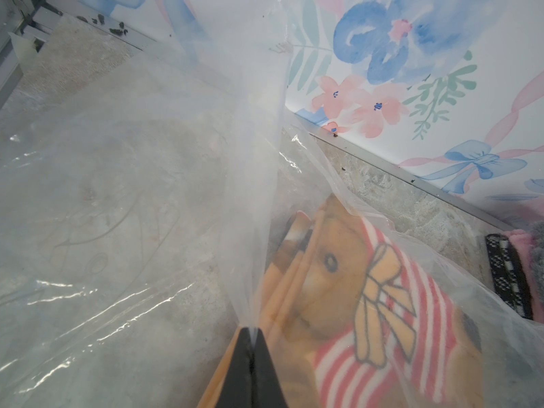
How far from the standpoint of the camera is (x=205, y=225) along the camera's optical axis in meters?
0.240

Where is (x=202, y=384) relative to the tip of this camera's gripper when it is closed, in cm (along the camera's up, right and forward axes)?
(-10.1, -5.5, 10.6)

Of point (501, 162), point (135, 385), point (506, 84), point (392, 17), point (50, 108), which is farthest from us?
point (501, 162)

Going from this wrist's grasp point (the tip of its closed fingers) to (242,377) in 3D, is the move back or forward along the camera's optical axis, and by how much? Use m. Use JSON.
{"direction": "back", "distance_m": 0.027}

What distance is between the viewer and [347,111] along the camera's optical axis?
36.2cm

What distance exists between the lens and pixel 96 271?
184 millimetres

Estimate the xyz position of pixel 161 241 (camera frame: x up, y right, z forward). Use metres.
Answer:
(-0.035, -0.109, 0.215)

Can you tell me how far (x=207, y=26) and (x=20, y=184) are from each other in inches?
9.82

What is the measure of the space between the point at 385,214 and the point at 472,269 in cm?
22.6

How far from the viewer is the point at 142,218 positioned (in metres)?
0.212

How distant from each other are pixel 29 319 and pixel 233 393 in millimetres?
202

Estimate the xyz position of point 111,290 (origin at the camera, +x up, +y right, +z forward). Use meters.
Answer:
(-0.071, -0.140, 0.185)

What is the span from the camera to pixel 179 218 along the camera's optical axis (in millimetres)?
228

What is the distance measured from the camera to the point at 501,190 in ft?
1.671

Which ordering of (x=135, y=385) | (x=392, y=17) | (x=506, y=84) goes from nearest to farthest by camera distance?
(x=135, y=385) → (x=392, y=17) → (x=506, y=84)

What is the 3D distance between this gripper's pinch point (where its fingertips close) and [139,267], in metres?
0.156

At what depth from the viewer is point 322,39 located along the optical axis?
0.279m

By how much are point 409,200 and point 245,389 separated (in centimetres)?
43.7

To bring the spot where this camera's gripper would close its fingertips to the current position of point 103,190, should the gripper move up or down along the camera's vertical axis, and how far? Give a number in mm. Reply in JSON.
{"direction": "up", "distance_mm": 64}

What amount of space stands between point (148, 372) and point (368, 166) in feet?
1.270

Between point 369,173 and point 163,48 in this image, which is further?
point 369,173

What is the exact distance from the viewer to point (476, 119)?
363 mm

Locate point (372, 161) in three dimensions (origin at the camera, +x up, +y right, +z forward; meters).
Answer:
(0.069, 0.172, 0.416)

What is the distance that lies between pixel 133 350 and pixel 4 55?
298mm

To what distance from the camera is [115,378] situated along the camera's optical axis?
17.1cm

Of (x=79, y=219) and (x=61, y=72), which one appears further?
(x=61, y=72)
